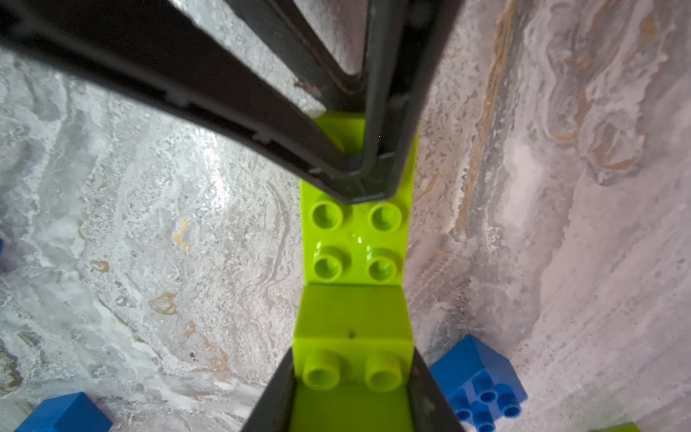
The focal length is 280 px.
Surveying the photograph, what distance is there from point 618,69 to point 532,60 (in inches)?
1.23

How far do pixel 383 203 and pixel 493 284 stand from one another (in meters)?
0.092

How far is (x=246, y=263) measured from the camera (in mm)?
138

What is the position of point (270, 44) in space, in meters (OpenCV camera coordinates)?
(-0.020, -0.042, 0.073)

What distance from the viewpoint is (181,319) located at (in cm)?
15.5

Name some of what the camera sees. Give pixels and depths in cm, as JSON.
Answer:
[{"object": "long brick", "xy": [357, 238], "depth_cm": 8.4}, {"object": "square green brick", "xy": [351, 316], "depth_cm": 8.2}]

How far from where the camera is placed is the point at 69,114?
111 millimetres

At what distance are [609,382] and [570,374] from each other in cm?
2.4

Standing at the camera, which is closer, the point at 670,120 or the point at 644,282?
the point at 670,120

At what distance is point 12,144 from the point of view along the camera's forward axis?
11.7 centimetres

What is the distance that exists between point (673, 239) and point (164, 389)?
27.8 cm

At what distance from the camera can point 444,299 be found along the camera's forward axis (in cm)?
14.3

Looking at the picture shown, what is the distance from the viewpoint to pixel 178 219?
0.129 meters

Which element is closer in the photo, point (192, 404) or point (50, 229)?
point (50, 229)

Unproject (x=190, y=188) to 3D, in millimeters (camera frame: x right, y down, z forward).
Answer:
(-67, -12, 122)

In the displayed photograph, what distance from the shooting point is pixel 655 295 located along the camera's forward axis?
13.8 centimetres

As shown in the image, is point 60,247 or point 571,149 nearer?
point 571,149

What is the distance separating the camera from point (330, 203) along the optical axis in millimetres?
77
